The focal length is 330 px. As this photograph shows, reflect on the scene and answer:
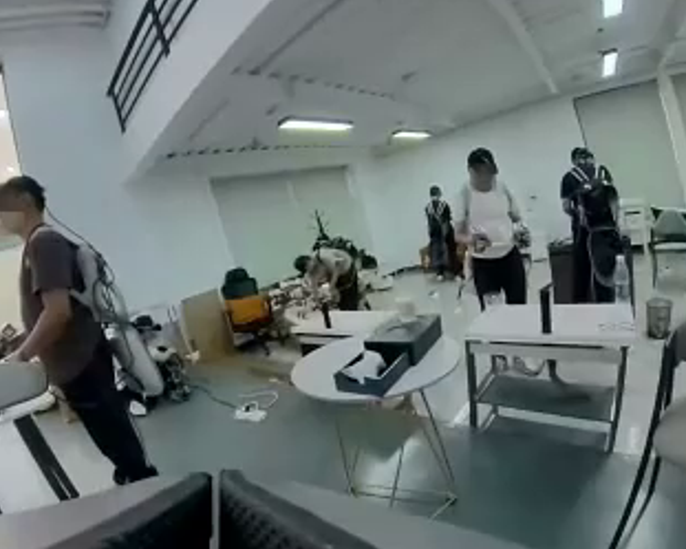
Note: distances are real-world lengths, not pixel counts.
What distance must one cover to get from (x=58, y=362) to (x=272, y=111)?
3.717m

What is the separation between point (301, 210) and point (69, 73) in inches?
166.77

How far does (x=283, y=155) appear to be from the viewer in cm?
570.1

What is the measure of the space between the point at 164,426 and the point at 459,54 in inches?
190.64

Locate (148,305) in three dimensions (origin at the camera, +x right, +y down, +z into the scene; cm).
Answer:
(-238.1, 36.5, 368.4)

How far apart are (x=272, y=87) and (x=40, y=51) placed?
3.200m

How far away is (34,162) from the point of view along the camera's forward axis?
2715 mm

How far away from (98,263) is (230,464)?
131.3 cm

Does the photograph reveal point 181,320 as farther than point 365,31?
Yes

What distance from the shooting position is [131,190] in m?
3.621

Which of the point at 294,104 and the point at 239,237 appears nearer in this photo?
the point at 294,104

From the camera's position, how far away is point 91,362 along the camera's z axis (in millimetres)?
1066

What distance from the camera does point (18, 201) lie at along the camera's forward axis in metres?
0.944

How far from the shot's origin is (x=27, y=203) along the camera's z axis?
3.187 feet

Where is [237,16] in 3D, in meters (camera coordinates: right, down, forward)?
(-0.523, -1.623, 1.778)

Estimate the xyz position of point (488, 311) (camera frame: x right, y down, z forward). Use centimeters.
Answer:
(76.7, 18.2, 182.5)

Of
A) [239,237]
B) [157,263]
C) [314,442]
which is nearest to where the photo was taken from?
[314,442]

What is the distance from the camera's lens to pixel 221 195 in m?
4.772

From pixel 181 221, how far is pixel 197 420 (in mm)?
2917

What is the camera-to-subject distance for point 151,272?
374.8cm

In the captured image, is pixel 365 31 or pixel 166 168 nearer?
pixel 365 31

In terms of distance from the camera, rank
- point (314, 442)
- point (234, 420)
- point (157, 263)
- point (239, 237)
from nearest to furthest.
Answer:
point (314, 442) → point (234, 420) → point (157, 263) → point (239, 237)

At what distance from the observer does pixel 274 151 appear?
555.8cm
